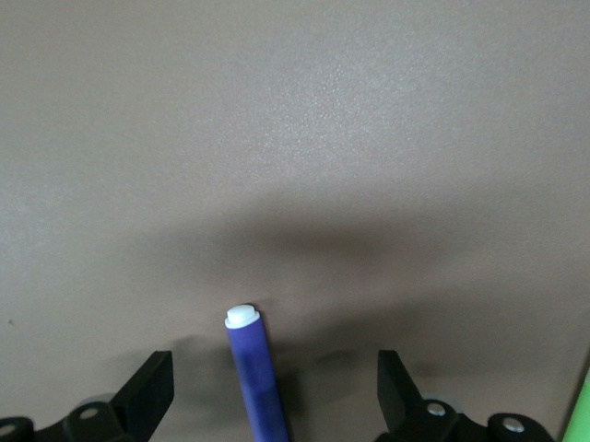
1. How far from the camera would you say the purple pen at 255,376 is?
15.2 cm
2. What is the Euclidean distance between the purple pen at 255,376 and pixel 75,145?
12.6 cm
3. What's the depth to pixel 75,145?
15.3 cm
